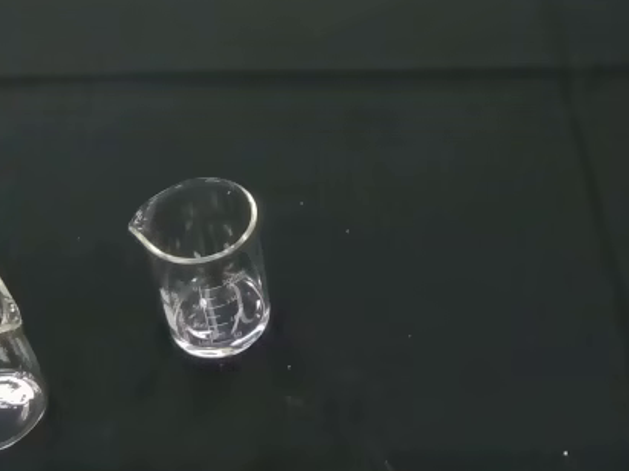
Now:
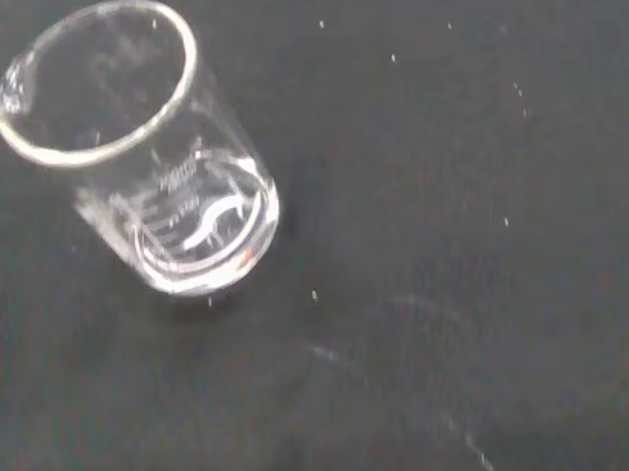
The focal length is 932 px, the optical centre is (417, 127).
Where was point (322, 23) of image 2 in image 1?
[301, 203]
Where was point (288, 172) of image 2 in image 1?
[274, 292]
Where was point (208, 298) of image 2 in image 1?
[220, 363]
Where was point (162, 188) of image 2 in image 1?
[221, 286]
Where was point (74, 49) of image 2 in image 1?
[176, 199]
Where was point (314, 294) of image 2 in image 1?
[289, 366]
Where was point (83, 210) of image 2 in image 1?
[162, 293]
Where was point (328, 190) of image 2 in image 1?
[299, 306]
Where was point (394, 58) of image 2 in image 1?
[346, 230]
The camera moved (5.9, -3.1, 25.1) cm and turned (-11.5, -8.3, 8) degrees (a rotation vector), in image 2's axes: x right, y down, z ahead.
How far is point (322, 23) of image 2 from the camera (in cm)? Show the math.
Match in image 1: (301, 203)
Lens distortion: small
Corrected for the turn = (301, 203) rotated by (11.5, 8.3, -8) degrees = (435, 22)
Parallax in x = 435 − 322 = 113 px
Pixels from centre = 435 − 417 = 18 px
Depth = (focal length × move right − pixels from centre × move ahead) ÷ parallax = (932 × 5.9 − 18 × 25.1) ÷ 113 = (5498.8 − 451.8) ÷ 113 = 5047 ÷ 113 = 44.7 cm
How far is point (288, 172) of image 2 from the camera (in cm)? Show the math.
Match in image 1: (274, 292)
Lens distortion: small
Corrected for the turn = (274, 292) rotated by (11.5, 8.3, -8) degrees = (422, 111)
Parallax in x = 422 − 288 = 134 px
Pixels from centre = 422 − 417 = 5 px
Depth = (focal length × move right − pixels from centre × move ahead) ÷ parallax = (932 × 5.9 − 5 × 25.1) ÷ 134 = (5498.8 − 125.5) ÷ 134 = 5373.3 ÷ 134 = 40.1 cm
